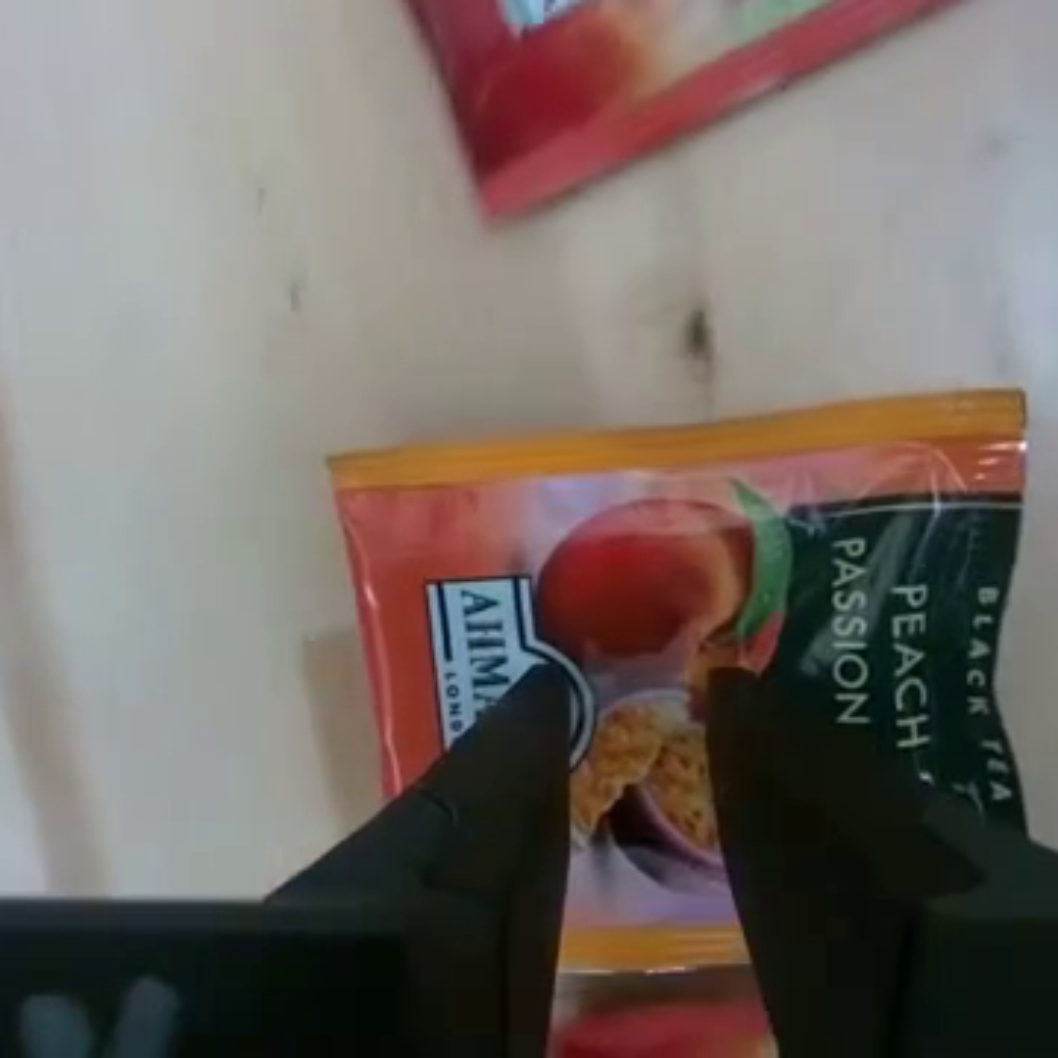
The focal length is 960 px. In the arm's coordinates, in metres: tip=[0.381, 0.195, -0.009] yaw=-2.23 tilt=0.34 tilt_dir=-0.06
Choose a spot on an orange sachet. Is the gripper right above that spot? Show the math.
Orange sachet: pixel (692, 662)
Where the gripper would land: (639, 698)
Offset right in the image: about 0.006 m
Offset up in the image: about 0.004 m
Image right, in the arm's axes = (cos(yaw), sin(yaw)) = (cos(-2.23), sin(-2.23)) = (-0.612, -0.790)
Image up, in the arm's axes = (-sin(yaw), cos(yaw)) = (0.790, -0.612)
Move = offset right * image right + offset up * image up = 0.006 * (-0.612, -0.790) + 0.004 * (0.790, -0.612) = (-0.001, -0.007) m
New position = tip + move = (0.381, 0.195) + (-0.001, -0.007) = (0.380, 0.188) m
Distance to move = sqrt((-0.001)^2 + (-0.007)^2) = 0.007 m
Lined up (within 0.02 m)? 0.007 < 0.02, so yes
